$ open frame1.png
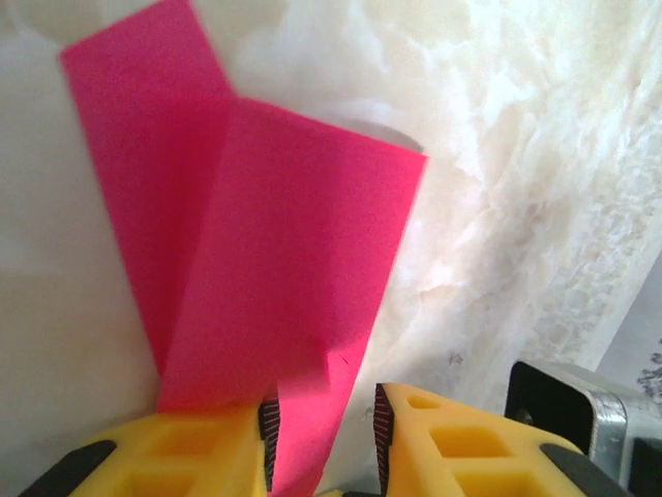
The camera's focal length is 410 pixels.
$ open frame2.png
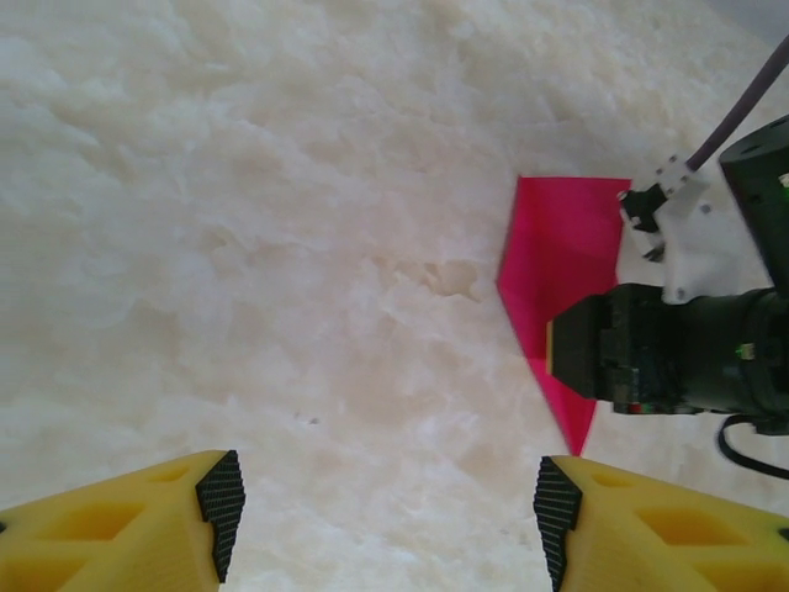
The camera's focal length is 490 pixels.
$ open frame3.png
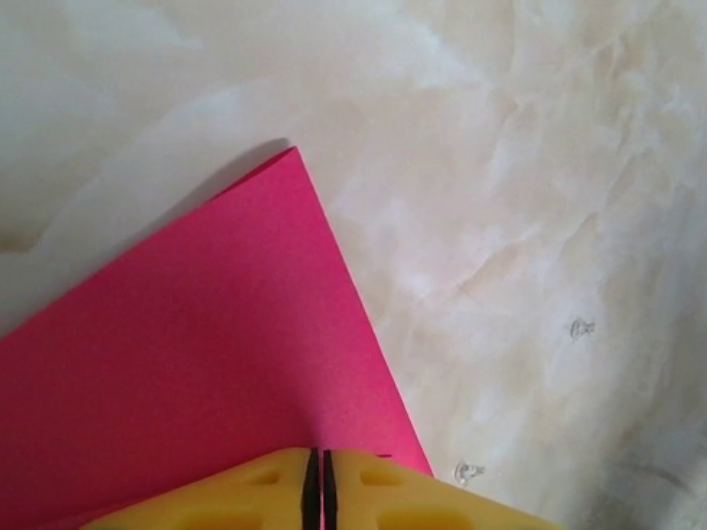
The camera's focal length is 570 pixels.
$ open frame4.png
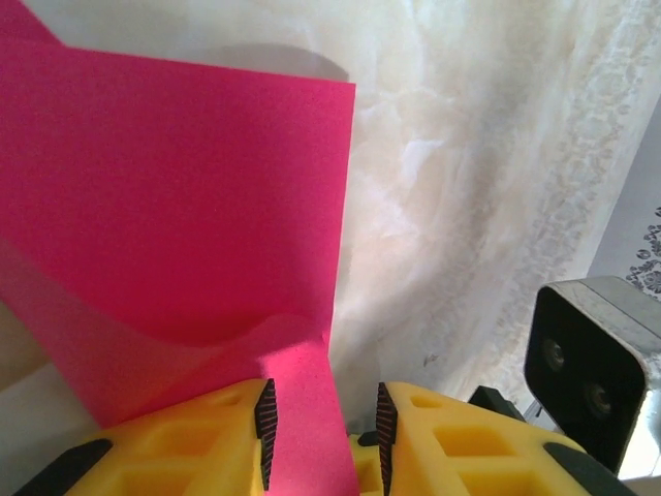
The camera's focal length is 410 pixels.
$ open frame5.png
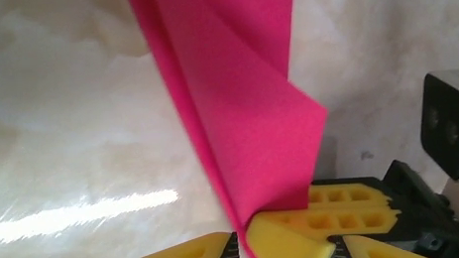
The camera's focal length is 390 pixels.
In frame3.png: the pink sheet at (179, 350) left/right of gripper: Left.
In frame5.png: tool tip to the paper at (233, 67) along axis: 55 millimeters.
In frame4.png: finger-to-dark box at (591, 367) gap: 71 millimeters.
